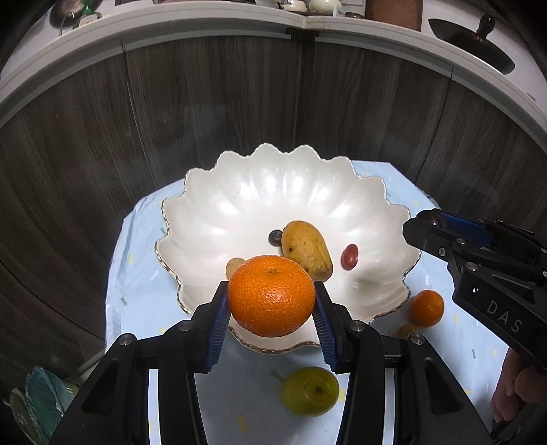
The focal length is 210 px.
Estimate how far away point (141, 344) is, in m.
0.06
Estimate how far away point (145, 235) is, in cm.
26.1
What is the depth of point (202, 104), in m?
0.34
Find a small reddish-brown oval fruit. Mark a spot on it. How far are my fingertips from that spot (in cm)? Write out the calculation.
Where the fingertips would meet: at (270, 287), depth ≈ 13.1 cm
Small reddish-brown oval fruit: at (350, 255), depth ≈ 23.1 cm
Ahead = object depth - fingertip depth = 23.1 - 13.1 = 10.0 cm
Right of the fingertips ≈ 9.2 cm
Down from the fingertips ≈ -0.8 cm
Straight-line distance = sqrt(ahead^2 + right^2 + down^2) = sqrt(10.0^2 + 9.2^2 + (-0.8)^2) = 13.6 cm
